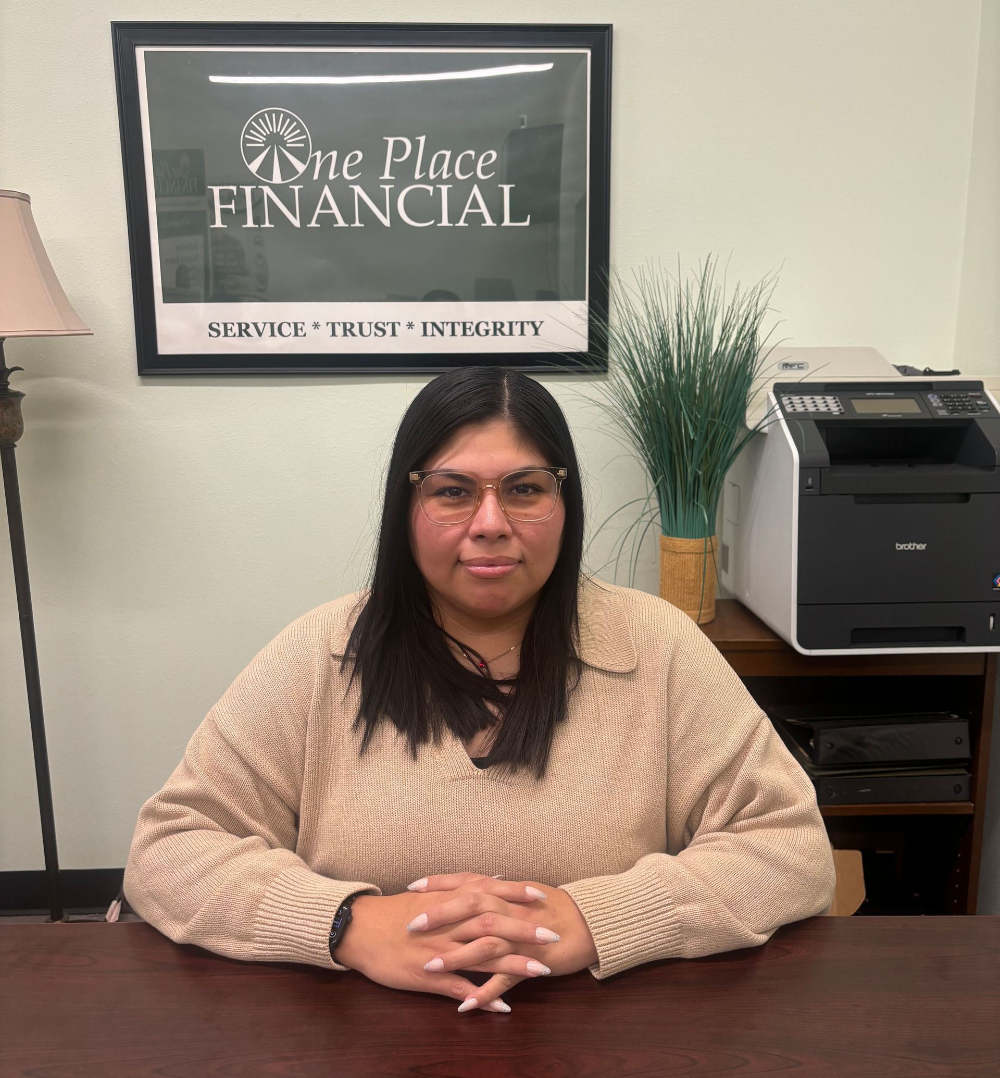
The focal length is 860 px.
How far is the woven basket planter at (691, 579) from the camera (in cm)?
195.9
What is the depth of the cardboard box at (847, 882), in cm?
197.4
